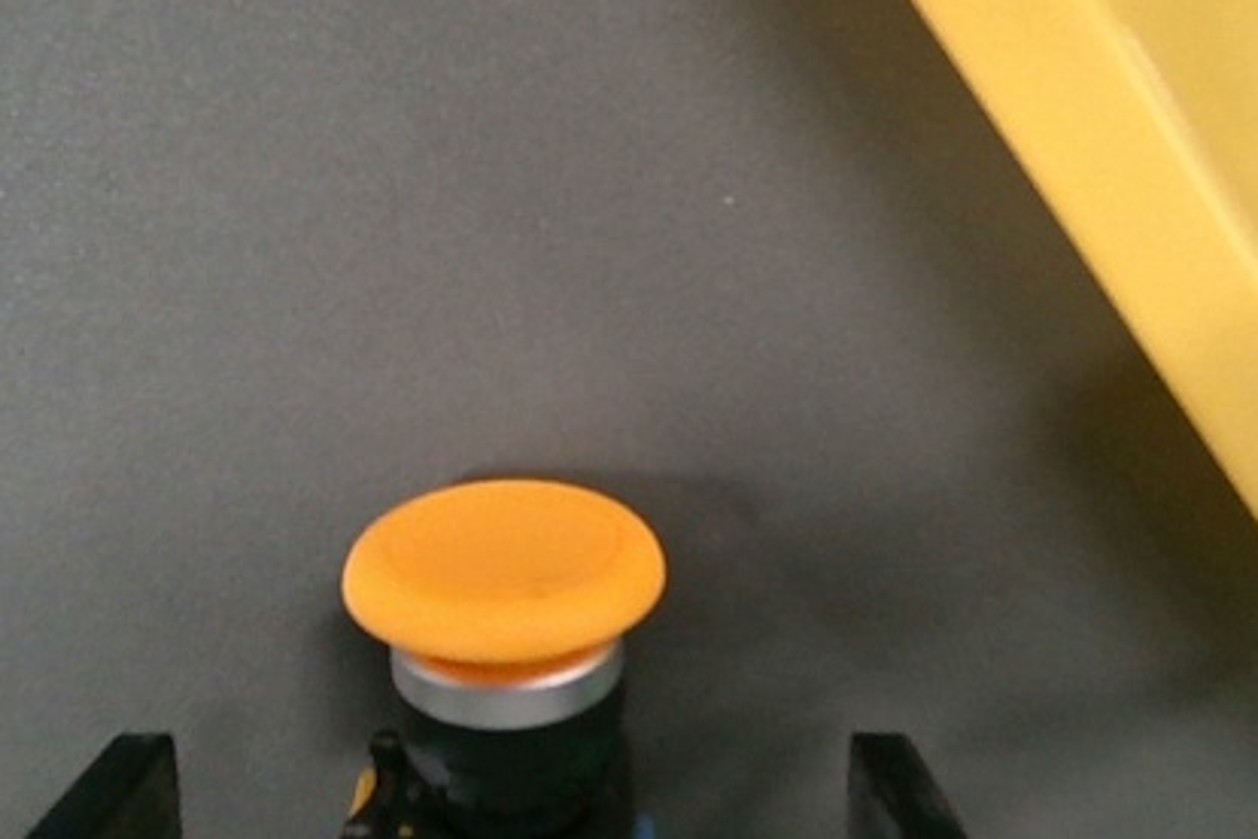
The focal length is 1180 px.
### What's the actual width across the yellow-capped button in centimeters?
3.8

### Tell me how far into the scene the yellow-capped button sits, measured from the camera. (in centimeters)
14.0

